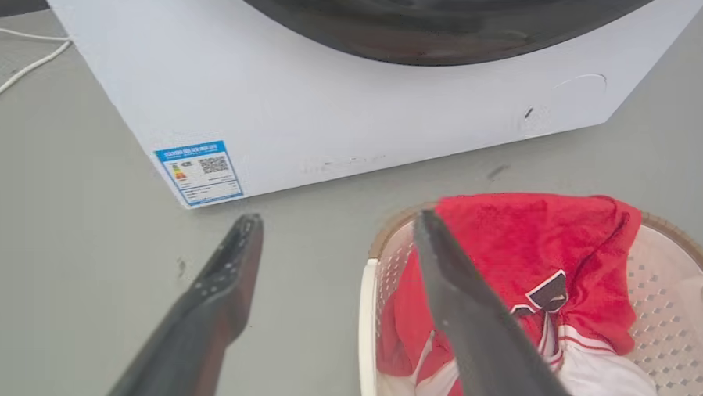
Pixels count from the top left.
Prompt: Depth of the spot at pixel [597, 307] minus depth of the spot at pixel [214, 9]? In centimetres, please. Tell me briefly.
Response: Something like 10.7 cm.

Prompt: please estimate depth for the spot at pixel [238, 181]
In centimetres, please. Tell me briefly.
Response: 47.3 cm or so.

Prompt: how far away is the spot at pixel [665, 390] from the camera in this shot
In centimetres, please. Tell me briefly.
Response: About 34.8 cm from the camera.

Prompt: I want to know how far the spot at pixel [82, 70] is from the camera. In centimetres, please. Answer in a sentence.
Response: The depth is 70.0 cm.

